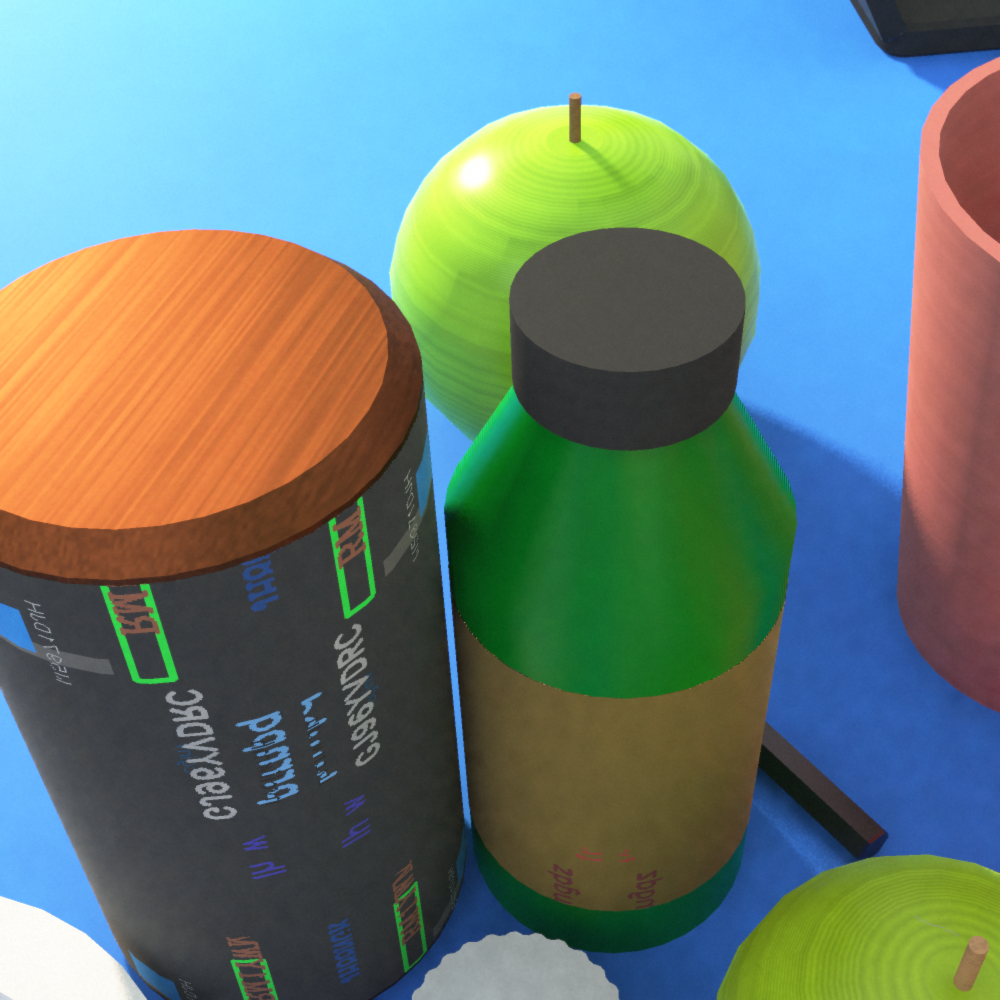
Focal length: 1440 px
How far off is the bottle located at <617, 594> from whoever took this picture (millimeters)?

I'd say 191 millimetres.

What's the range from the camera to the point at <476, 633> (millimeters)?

Around 209 millimetres.

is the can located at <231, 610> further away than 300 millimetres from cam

no

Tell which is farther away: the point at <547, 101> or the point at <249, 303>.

I think the point at <547, 101>.

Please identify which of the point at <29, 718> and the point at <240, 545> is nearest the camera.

That would be the point at <240, 545>.

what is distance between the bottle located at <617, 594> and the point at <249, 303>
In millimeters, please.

Estimated: 62 millimetres.

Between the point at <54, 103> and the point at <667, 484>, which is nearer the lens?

The point at <667, 484> sits closer.

